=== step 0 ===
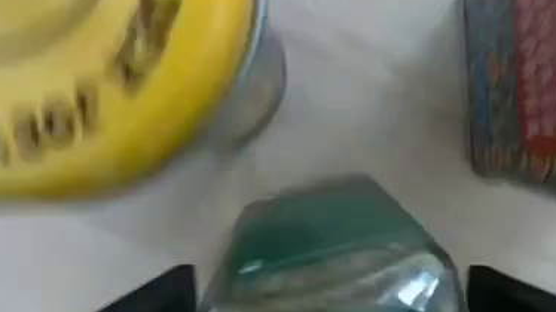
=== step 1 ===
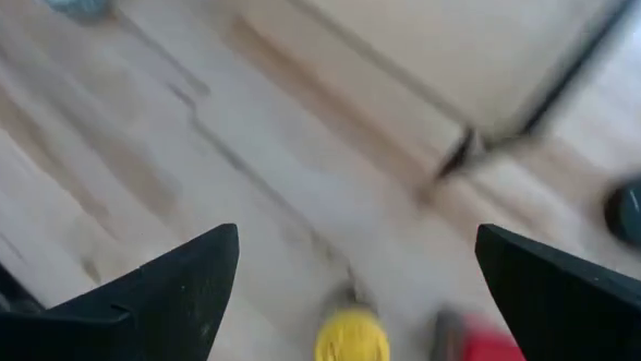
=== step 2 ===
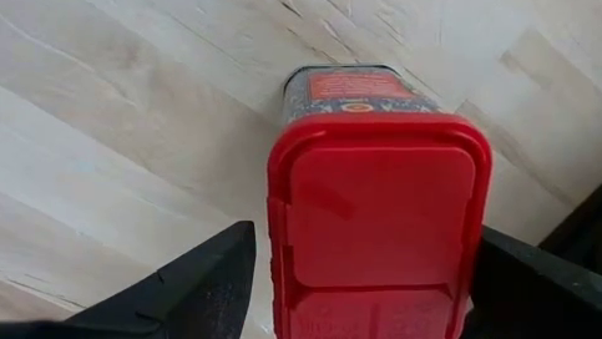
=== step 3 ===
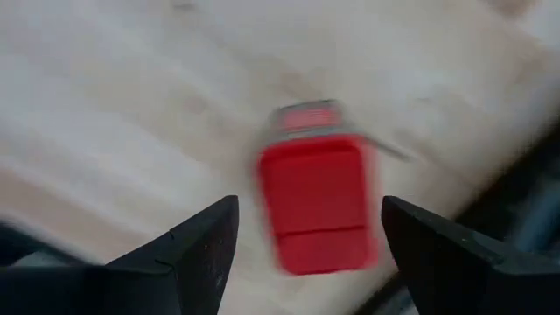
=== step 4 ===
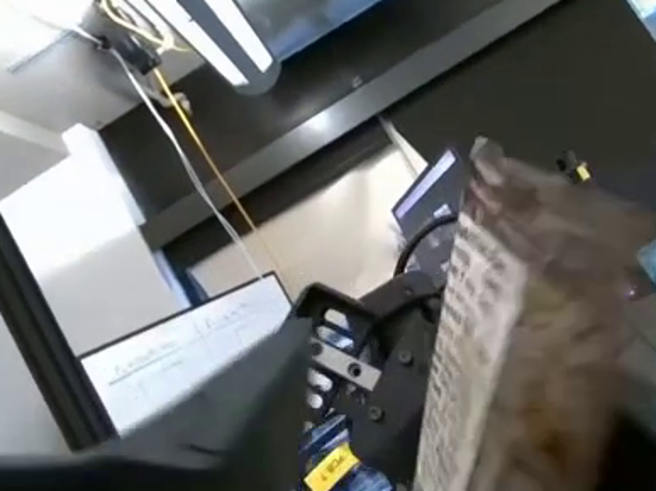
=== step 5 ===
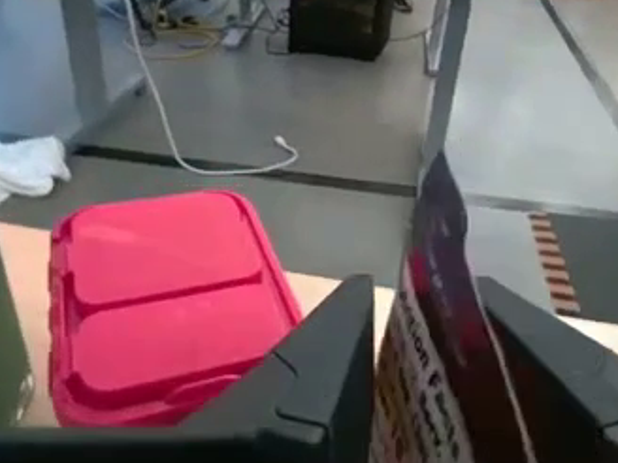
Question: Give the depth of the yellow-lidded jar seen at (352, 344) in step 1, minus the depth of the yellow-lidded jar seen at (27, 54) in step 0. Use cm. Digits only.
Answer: 17.6

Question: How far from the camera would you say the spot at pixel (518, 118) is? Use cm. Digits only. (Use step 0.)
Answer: 11.6

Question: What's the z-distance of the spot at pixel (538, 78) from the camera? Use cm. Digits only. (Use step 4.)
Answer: 319.1

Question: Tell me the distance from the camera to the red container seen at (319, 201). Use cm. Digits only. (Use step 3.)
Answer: 11.9

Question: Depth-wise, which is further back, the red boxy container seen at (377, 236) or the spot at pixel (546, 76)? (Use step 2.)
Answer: spot at pixel (546, 76)

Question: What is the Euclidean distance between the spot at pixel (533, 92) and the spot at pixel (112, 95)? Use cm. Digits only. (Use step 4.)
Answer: 263.8

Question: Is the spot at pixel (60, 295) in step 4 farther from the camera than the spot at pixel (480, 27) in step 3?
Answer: yes

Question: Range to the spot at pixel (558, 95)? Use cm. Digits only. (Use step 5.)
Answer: 292.2

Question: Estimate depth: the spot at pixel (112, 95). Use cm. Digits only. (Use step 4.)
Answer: 363.2

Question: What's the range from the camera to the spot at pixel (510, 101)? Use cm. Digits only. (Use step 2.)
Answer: 16.0

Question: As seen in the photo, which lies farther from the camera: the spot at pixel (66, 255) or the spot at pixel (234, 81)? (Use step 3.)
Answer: spot at pixel (66, 255)

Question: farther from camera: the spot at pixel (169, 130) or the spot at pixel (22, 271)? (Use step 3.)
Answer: spot at pixel (169, 130)

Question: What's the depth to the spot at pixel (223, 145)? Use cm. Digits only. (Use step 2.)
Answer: 16.8

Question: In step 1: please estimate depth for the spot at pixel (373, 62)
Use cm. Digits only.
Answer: 34.9

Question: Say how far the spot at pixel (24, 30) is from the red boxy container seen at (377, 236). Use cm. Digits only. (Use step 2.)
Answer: 14.7

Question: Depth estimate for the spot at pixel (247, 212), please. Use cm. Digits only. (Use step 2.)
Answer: 18.0

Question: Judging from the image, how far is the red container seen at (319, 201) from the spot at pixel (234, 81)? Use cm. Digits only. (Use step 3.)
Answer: 10.4

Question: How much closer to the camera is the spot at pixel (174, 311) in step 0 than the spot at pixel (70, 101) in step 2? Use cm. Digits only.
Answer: 7.2

